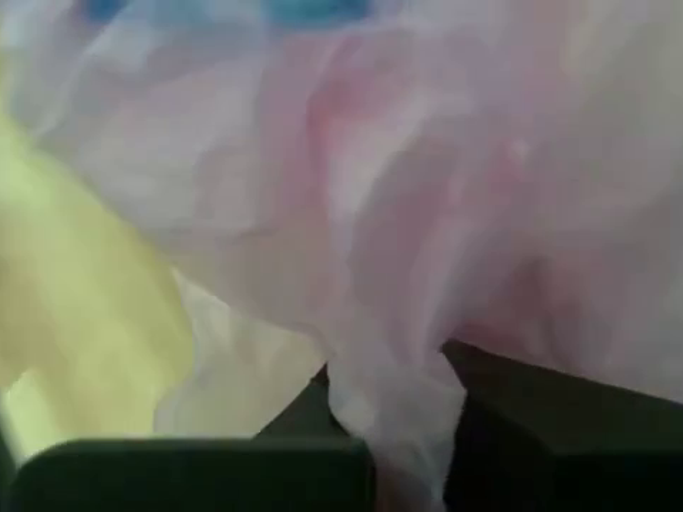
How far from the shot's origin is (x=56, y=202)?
10.94 inches

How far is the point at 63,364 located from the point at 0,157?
16.3 cm

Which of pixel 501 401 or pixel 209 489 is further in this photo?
pixel 501 401

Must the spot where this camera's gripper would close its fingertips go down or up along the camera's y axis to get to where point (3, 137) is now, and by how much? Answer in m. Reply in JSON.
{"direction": "up", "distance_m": 0.102}

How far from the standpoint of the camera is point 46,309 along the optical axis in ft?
0.867

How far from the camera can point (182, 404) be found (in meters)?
0.211

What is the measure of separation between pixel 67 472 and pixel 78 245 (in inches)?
10.35

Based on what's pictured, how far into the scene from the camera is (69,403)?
0.244 m

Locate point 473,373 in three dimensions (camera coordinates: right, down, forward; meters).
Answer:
(0.021, 0.019, 0.075)

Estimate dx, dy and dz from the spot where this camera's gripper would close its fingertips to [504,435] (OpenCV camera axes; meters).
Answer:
(0.011, 0.001, -0.057)

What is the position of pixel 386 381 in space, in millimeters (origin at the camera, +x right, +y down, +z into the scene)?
(8, 22, 79)

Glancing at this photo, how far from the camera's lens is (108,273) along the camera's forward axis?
25.0 cm

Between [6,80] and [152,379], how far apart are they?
0.258 meters

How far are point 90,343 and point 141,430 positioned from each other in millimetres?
60

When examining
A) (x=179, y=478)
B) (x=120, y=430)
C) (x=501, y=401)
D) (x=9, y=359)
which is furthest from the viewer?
(x=9, y=359)

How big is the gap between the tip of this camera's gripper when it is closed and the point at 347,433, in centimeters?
5.1

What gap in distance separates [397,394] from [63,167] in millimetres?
284

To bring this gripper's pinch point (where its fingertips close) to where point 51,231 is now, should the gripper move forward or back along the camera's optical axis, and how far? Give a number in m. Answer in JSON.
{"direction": "forward", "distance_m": 0.165}

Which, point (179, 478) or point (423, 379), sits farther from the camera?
point (423, 379)

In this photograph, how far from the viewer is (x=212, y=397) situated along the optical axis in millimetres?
204

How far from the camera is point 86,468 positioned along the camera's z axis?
0.118 feet

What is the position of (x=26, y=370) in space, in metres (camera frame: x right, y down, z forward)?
(-0.184, 0.067, 0.261)

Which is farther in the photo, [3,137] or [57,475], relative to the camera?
[3,137]

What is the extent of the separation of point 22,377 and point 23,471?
282 millimetres

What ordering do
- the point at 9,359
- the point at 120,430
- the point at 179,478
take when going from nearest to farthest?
the point at 179,478 → the point at 120,430 → the point at 9,359

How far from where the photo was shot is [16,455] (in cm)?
25.1

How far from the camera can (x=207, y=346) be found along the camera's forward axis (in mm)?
213
